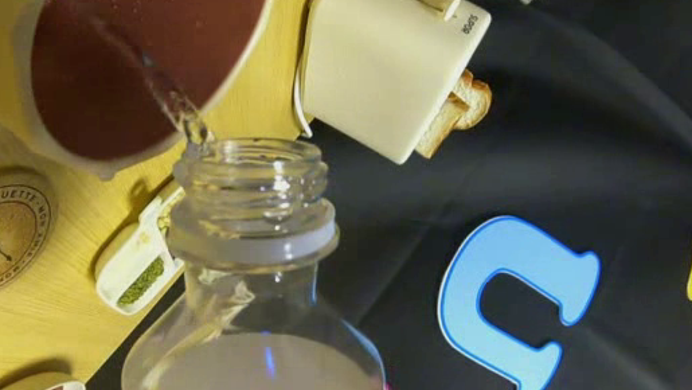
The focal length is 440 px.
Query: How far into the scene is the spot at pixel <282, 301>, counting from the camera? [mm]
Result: 89 millimetres.
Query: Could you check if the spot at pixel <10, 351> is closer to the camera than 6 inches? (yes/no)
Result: No.
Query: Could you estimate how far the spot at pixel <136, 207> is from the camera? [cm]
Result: 33 centimetres.
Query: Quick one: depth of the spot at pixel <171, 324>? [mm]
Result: 91 millimetres.
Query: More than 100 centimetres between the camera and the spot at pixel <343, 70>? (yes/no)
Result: No.
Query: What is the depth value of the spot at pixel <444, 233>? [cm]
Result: 69 centimetres.
